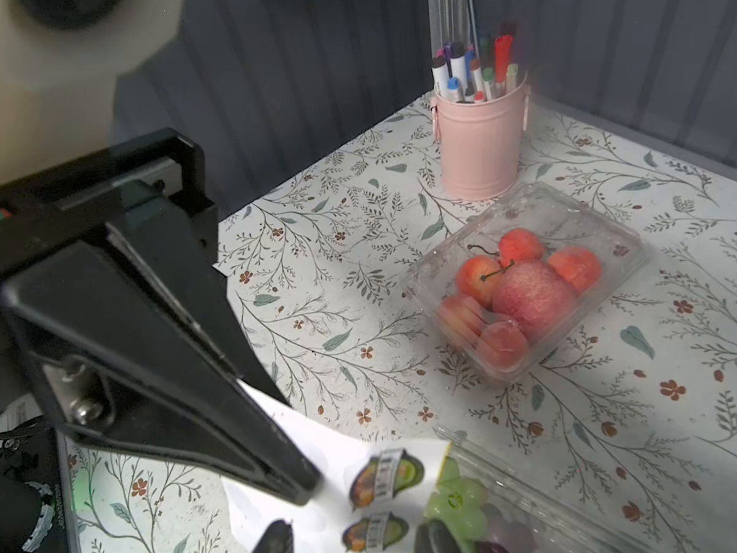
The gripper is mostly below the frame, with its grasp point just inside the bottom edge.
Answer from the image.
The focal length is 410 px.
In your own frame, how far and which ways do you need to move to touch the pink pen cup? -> Right by 12.2 cm, up by 4.8 cm and forward by 40.8 cm
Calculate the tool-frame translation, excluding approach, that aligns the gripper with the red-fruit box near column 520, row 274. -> Right by 13.1 cm and down by 4.3 cm
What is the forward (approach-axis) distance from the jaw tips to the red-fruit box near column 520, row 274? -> 25.9 cm
